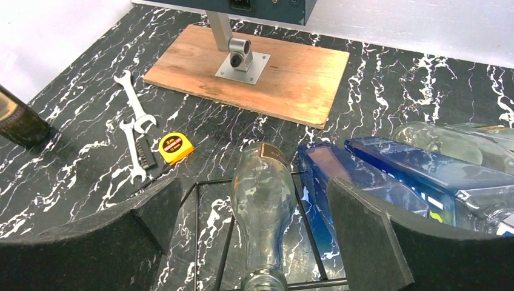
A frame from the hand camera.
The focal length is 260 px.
Prompt: what depth is the tape measure at (176, 147) at
(in inches)
Response: 19.7 inches

Prompt: In order to align with the blue bottle at (466, 190), should the arm translate left or right?
Response: Right

Prompt: Quick one: lateral offset from the jaws to the tape measure at (176, 147) in inches?
Response: Left by 5.7 inches

